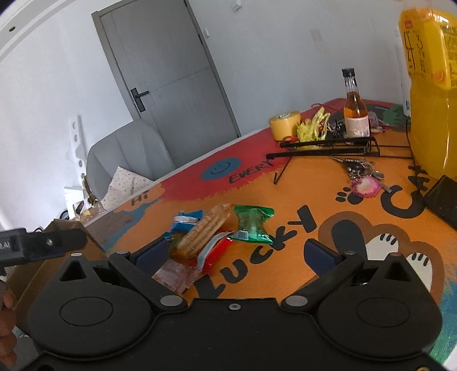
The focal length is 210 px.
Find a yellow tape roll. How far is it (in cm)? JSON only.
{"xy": [283, 125], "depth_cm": 46.7}
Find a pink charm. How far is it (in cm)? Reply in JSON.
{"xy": [367, 187], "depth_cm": 25.7}
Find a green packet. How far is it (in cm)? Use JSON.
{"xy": [251, 217], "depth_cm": 25.4}
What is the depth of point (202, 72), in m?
1.773
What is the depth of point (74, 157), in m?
1.519
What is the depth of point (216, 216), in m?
0.284
